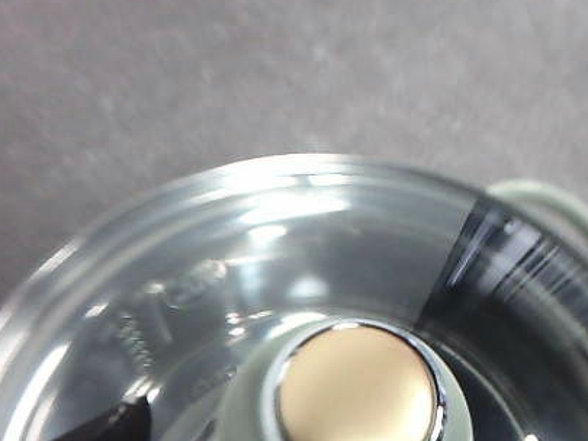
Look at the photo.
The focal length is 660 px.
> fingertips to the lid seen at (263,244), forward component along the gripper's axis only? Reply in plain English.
Looks like 14.2 centimeters.
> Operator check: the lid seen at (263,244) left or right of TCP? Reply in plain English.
I'm going with left.
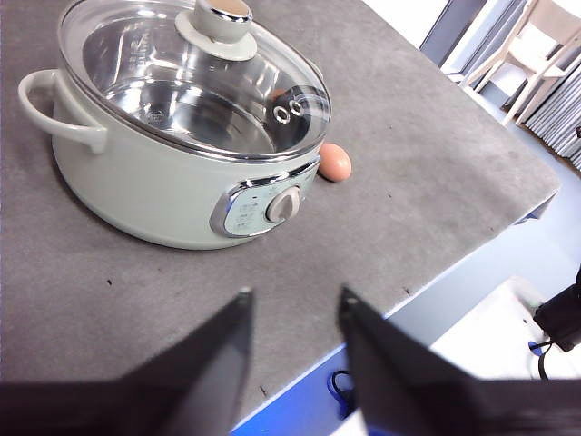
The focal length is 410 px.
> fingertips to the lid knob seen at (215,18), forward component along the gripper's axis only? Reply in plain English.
Looks like 24.1 centimeters.
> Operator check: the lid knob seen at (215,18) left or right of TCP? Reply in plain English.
I'm going with left.
